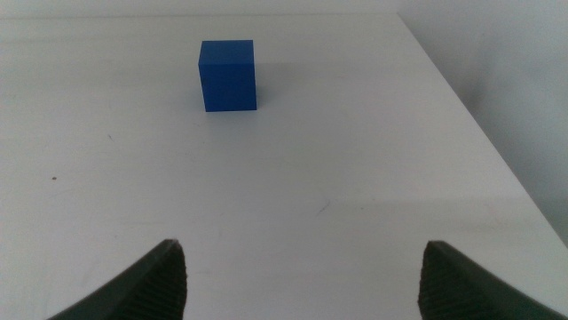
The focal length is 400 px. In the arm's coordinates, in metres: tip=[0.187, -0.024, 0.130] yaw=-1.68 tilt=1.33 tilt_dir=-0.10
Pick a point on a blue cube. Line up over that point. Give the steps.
Blue cube: pixel (228, 75)
Spot straight below the gripper: below the image
Gap right in the image ≈ -0.059 m
Gap up in the image ≈ 0.269 m
Image right, in the arm's axes = (cos(yaw), sin(yaw)) = (cos(-1.68), sin(-1.68)) = (-0.109, -0.994)
Image up, in the arm's axes = (-sin(yaw), cos(yaw)) = (0.994, -0.109)
Move = gap right × image right + gap up × image up = -0.059 × (-0.109, -0.994) + 0.269 × (0.994, -0.109) = (0.274, 0.029) m
Goal = tip + move = (0.187, -0.024) + (0.274, 0.029) = (0.461, 0.005) m
Distance to move = √(0.274² + 0.029²) = 0.276 m
Already lined up (within 0.02 m)? 0.276 ≥ 0.02, so no
